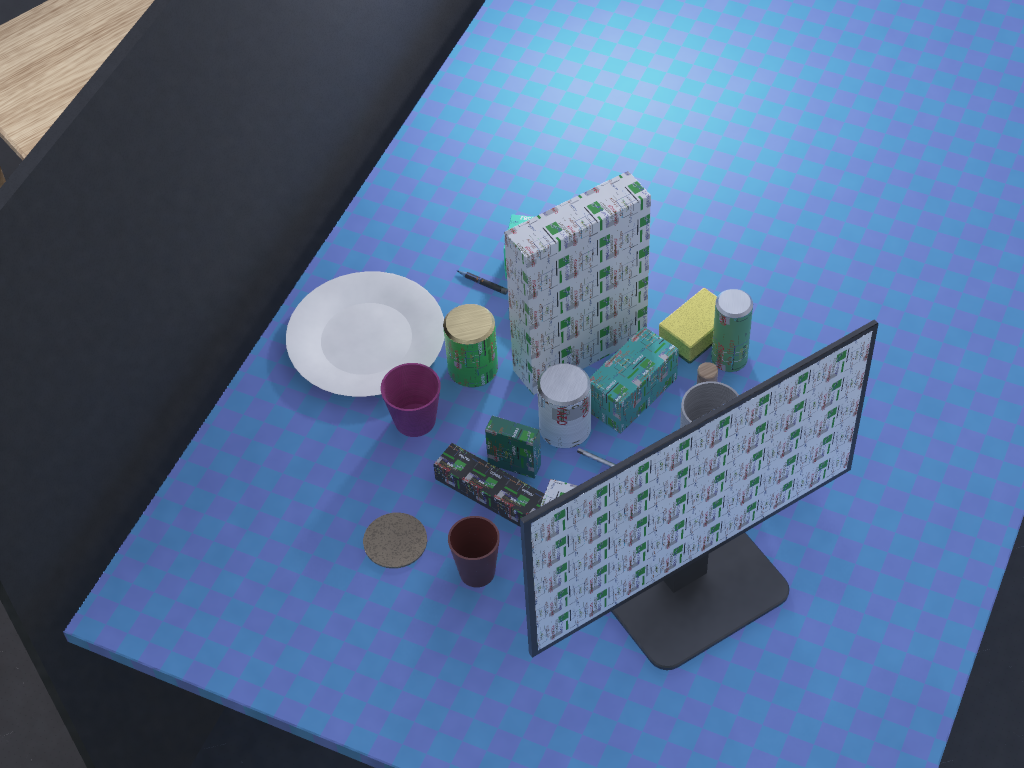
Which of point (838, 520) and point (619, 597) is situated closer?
point (619, 597)

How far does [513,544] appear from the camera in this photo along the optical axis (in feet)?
8.293

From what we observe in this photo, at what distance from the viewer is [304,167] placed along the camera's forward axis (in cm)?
286.8

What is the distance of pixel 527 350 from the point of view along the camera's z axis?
260.7cm

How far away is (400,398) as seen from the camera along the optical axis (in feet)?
8.713

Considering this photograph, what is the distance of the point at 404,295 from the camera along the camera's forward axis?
9.143 feet

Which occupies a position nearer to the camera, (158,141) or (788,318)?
(158,141)

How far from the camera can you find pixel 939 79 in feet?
9.956

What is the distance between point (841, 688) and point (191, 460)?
3.157ft

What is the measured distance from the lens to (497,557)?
2.516 m

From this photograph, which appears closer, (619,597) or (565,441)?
(619,597)

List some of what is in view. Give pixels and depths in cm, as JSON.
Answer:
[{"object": "box", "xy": [579, 278], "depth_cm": 253.7}, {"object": "cup", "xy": [412, 397], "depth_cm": 266.4}]

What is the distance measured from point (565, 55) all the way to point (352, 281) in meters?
0.599

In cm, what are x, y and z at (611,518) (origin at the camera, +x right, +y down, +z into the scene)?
(11.8, 16.0, 219.0)

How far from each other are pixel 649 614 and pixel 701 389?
1.070ft

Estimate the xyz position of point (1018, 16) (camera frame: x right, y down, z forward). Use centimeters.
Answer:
(85.7, -62.2, 311.7)

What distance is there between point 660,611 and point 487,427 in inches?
13.70

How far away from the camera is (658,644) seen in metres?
2.415
